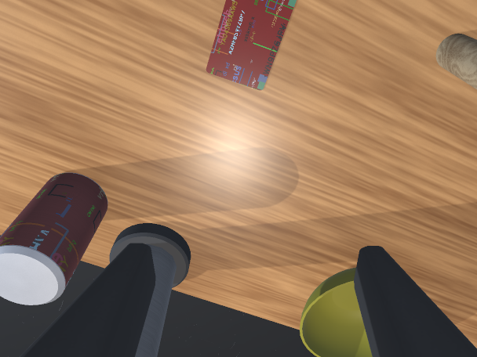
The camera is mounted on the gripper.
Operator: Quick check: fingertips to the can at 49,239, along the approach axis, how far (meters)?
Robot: Roughly 0.173 m.
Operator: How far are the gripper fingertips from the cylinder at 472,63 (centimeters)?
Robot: My estimate: 26.8 cm.
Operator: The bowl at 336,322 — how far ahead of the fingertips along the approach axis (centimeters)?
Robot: Something like 26.9 cm.
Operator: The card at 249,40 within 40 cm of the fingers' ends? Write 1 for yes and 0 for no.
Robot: 1
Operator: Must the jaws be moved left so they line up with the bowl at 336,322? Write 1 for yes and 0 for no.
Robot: 0
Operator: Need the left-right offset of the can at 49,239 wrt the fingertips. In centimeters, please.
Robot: Best guess: 16.8 cm left.
